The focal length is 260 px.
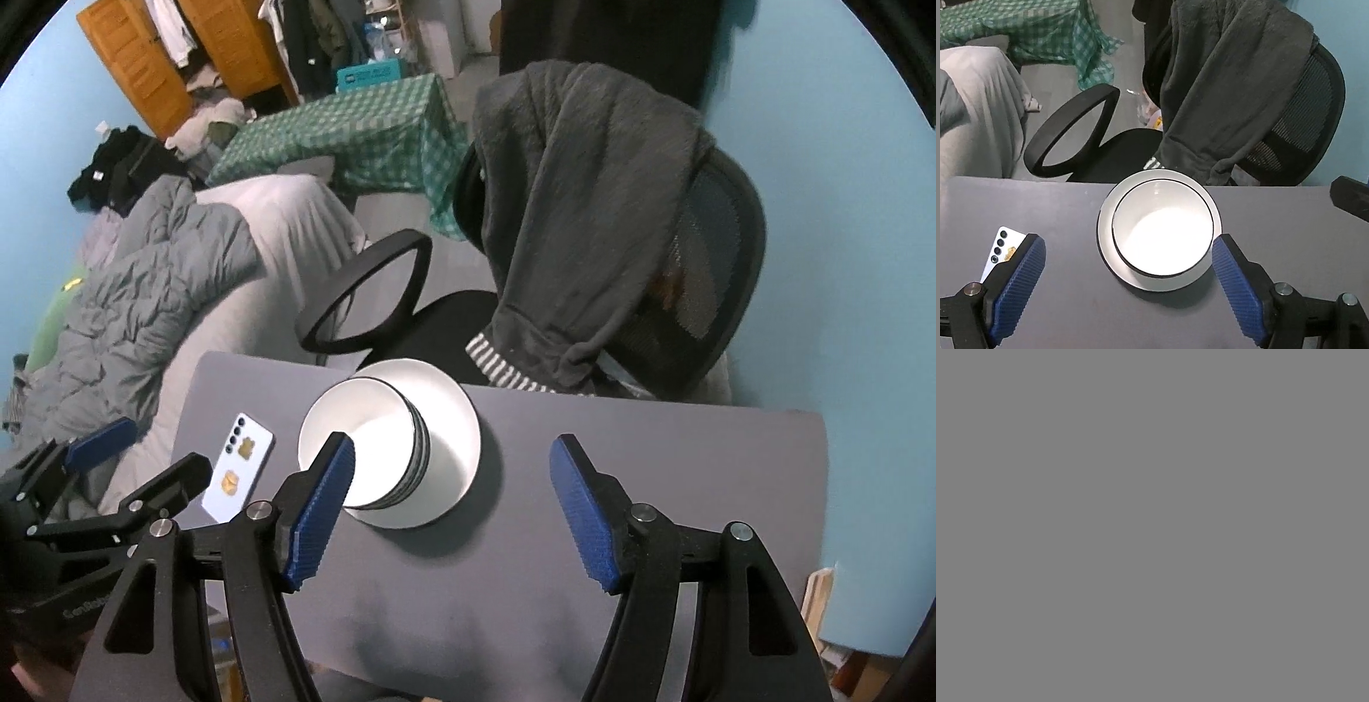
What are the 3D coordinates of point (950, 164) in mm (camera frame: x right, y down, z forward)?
(-592, -26, 574)

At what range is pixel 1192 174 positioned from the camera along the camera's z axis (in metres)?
0.602

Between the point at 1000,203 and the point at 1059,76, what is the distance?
108.8cm

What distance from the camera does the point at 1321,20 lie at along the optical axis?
529mm

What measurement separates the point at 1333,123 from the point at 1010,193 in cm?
54.6

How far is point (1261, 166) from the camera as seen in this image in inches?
21.54

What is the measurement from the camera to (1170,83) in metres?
0.498

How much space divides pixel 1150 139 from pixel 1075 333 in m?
0.477

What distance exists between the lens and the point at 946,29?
2.892 ft

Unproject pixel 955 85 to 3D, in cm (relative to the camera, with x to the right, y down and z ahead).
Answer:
(-66.8, -30.2, 63.3)

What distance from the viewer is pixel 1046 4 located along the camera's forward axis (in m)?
1.006

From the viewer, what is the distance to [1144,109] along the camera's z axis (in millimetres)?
1103

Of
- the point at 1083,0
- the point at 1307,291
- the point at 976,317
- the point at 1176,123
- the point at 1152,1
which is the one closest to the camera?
the point at 976,317

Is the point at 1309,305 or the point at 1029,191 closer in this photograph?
the point at 1309,305

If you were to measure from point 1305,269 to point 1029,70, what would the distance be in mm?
1469

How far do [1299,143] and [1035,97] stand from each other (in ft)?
3.857

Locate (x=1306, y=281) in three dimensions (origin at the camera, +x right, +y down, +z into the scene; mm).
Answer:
(260, 179, 351)

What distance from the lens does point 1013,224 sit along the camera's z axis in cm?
32.1

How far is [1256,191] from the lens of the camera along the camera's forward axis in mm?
401

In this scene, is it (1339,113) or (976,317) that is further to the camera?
(1339,113)

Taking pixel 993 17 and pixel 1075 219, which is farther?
pixel 993 17

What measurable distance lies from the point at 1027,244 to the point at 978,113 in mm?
827

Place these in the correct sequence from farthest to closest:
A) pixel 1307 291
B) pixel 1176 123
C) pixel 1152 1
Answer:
pixel 1152 1 > pixel 1176 123 > pixel 1307 291
